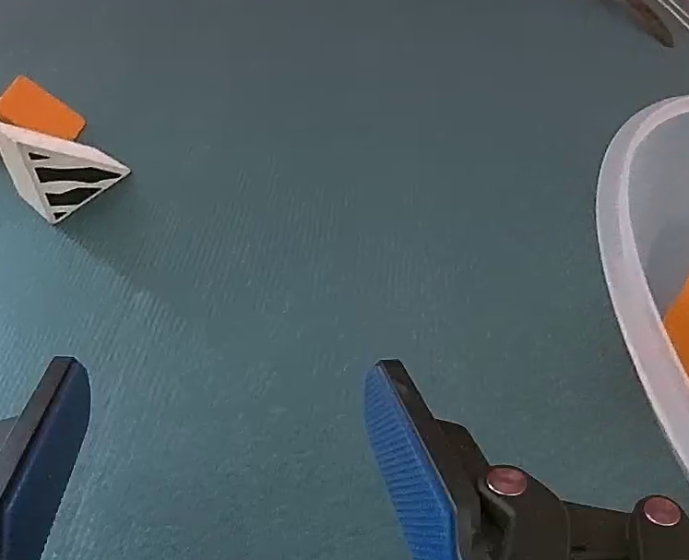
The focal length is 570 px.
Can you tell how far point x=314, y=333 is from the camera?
Maybe 17.2 centimeters.

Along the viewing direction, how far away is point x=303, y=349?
Depth: 16.8 centimeters.

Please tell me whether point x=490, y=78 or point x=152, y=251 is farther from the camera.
Point x=490, y=78 sits farther back.

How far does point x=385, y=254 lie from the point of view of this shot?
19.4 centimeters, roughly.

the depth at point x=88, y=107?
25.9 centimeters or so.

